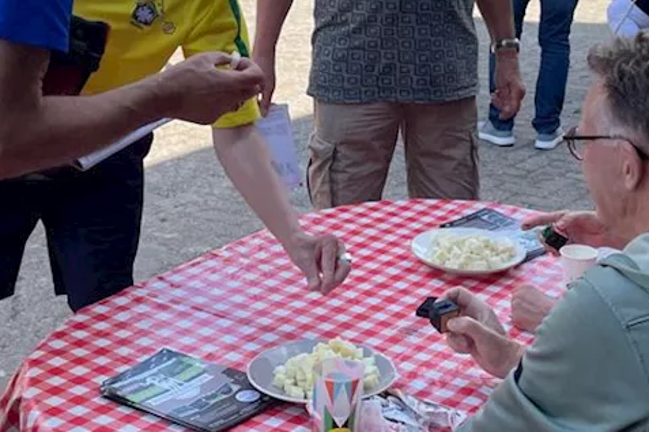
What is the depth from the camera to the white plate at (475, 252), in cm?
274.2
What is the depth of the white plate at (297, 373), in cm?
213.5
